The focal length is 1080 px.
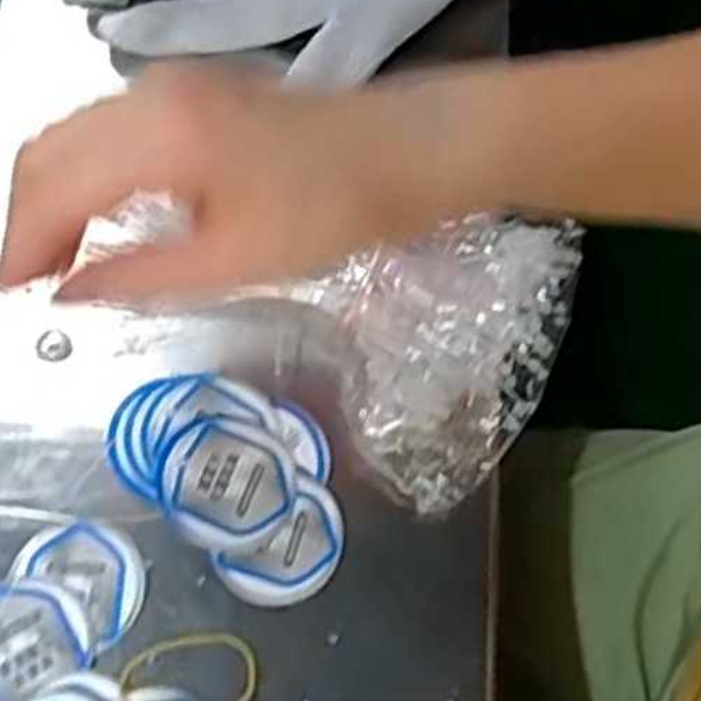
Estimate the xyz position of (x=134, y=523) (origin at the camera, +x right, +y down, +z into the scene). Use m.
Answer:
(-0.081, 0.064, 0.410)

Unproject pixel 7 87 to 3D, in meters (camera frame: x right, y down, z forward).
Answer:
(-0.158, -0.122, 0.500)

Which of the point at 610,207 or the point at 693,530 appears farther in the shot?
the point at 693,530

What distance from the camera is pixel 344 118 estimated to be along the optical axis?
292 mm

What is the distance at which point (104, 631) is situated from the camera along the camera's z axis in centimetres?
39.6

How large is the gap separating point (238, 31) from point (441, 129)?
0.217 m

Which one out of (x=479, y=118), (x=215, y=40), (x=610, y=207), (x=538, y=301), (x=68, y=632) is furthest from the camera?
(x=215, y=40)

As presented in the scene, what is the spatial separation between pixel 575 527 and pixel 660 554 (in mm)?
42

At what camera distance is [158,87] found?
28.7cm

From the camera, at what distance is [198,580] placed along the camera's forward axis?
40.8 centimetres

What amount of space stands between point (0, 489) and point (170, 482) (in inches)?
2.67

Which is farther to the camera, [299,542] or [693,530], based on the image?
[693,530]

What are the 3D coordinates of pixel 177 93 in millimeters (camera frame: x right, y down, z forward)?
(-46, -68, 285)

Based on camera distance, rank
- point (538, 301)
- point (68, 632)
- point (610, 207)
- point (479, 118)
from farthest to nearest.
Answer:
point (538, 301) > point (68, 632) > point (610, 207) > point (479, 118)

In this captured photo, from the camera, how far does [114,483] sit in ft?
1.364

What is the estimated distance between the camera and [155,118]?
0.940 ft

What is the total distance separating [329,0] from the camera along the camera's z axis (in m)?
0.479

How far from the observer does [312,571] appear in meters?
0.408

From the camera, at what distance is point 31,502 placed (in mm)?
414

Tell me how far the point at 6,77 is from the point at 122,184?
0.799 ft

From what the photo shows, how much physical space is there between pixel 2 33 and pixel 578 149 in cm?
30.8

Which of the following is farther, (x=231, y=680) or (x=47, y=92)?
(x=47, y=92)
